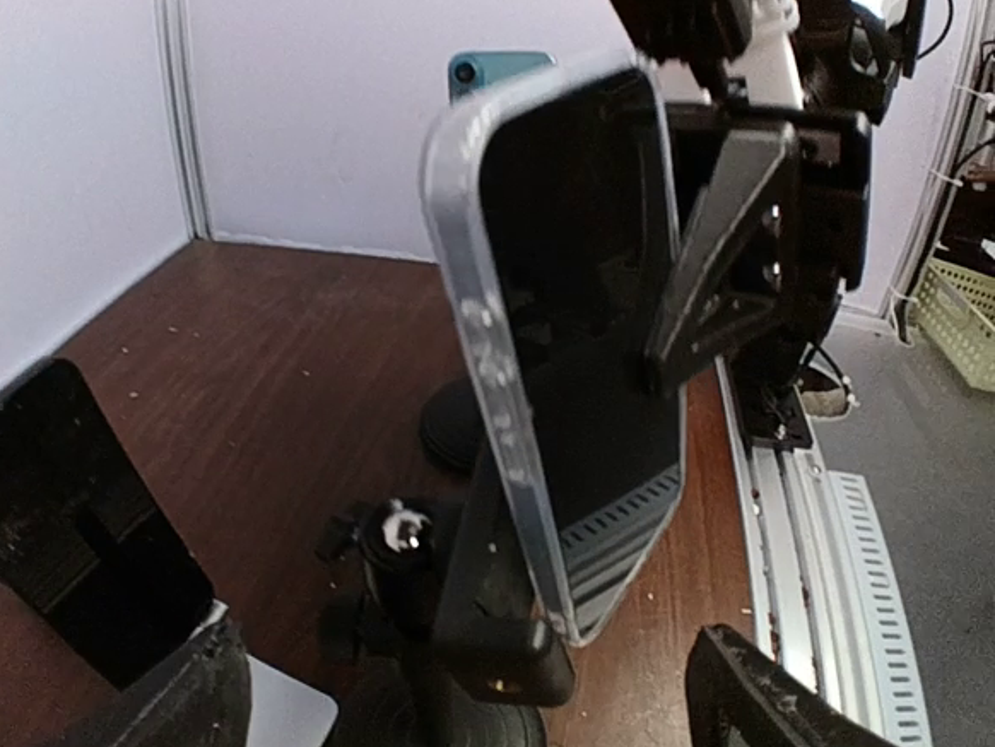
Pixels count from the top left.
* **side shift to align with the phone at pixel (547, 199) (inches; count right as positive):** 0.5
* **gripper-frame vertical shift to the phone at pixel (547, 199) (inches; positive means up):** 2.9
